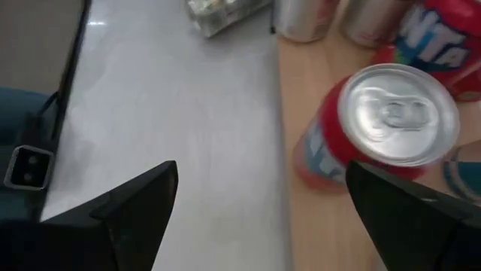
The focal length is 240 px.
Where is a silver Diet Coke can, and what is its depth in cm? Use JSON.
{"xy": [304, 15], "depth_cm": 22.9}
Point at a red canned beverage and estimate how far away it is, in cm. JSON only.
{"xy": [385, 124], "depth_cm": 11.4}
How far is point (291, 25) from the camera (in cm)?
24.5
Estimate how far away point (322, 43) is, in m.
0.27
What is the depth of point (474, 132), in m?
0.23
